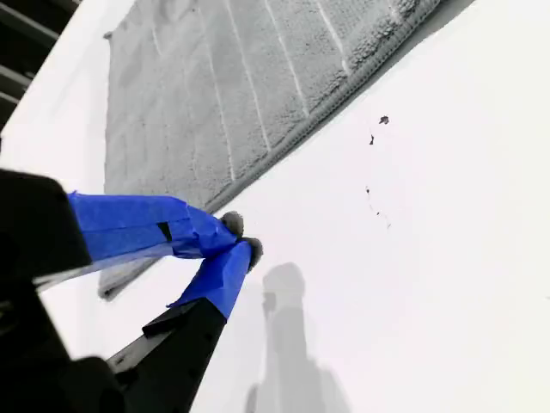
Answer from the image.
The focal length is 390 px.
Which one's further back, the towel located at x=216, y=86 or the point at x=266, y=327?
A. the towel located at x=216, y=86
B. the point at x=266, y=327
A
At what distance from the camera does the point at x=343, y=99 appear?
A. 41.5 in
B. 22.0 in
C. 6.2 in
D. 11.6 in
C
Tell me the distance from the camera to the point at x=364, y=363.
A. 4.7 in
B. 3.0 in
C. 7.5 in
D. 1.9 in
A
